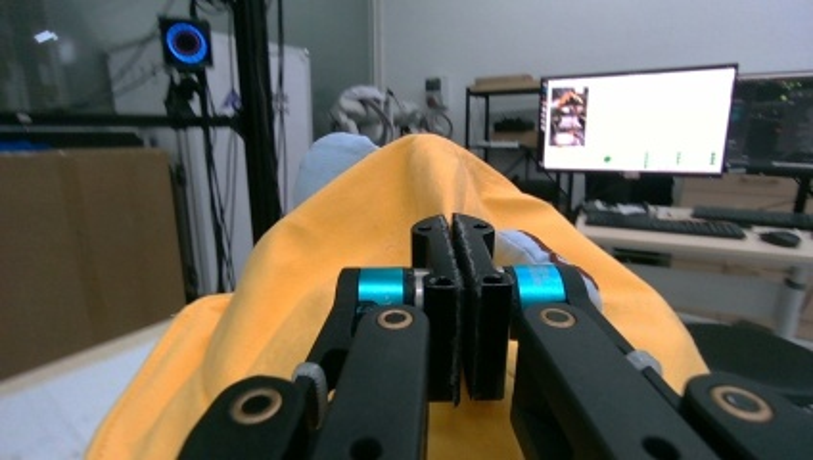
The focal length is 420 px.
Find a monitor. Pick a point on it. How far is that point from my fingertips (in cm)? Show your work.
Where the fingertips would meet: at (439, 253), depth ≈ 11.2 cm
Monitor: at (633, 121), depth ≈ 148.9 cm
Ahead = object depth − fingertip depth = 148.9 − 11.2 = 137.7 cm
Right of the fingertips ≈ 80.8 cm
Down from the fingertips ≈ -39.3 cm
Straight-line distance = √(ahead² + right² + down²) = √(137.7² + 80.8² + (-39.3)²) = 164.4 cm
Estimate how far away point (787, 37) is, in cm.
220.1
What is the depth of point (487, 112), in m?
3.372
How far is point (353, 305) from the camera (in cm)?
8.4
